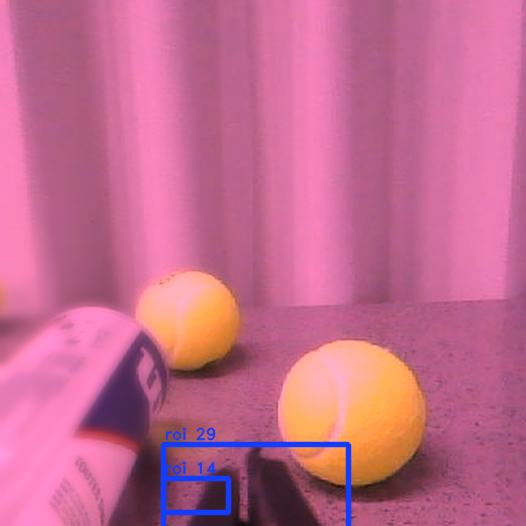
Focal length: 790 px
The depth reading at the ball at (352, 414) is 33.4 cm.
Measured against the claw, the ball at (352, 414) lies right.
